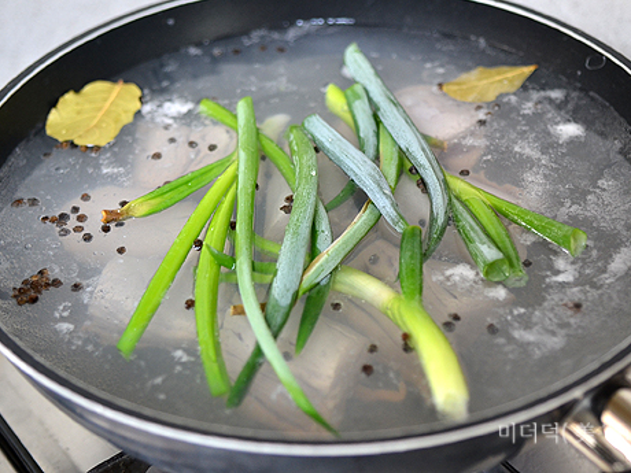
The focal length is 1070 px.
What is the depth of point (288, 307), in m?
0.381
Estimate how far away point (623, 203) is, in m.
0.422
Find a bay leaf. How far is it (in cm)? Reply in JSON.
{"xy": [93, 113], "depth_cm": 47.6}
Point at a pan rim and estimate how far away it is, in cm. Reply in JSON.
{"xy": [371, 444], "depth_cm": 31.6}
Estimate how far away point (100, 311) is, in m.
0.396
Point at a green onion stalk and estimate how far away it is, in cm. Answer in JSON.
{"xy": [247, 257], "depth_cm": 39.4}
